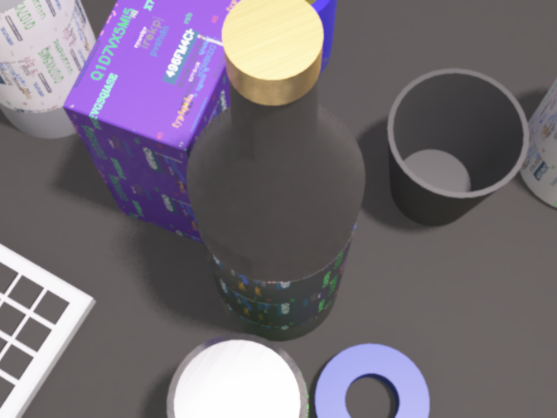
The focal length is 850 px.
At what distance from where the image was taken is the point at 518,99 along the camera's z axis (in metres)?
0.576

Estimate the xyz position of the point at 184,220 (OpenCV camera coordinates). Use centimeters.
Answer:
(-5.6, 0.7, 50.8)

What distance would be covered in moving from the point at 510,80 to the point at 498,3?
6.1 cm

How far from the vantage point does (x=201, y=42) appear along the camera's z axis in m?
0.411

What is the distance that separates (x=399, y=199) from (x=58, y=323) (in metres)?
0.222

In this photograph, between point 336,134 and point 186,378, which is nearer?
point 336,134

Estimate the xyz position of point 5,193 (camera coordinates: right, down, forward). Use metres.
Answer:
(-0.179, -0.010, 0.556)

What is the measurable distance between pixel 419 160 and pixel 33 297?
260mm

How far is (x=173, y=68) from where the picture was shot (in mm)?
407

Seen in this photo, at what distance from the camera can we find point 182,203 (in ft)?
1.563

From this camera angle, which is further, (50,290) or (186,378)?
(50,290)

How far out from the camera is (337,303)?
531mm

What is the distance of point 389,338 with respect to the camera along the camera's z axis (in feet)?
1.719

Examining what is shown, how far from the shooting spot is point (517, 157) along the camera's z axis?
0.471 m

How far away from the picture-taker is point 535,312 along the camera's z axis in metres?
0.529

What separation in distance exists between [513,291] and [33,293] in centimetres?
29.7
